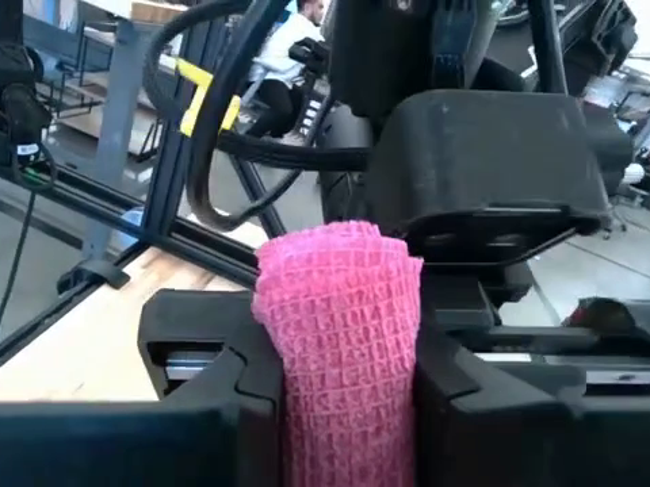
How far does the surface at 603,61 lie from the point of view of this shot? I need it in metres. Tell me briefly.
From the viewpoint of this photo, the surface at 603,61 is 0.391 metres away.
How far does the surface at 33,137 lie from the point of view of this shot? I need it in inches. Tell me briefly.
In camera coordinates, the surface at 33,137 has a depth of 22.6 inches.
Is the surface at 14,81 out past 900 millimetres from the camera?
No
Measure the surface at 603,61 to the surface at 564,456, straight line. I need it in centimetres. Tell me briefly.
The estimated distance from the surface at 564,456 to the surface at 603,61 is 44.3 centimetres.
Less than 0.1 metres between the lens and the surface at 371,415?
Yes
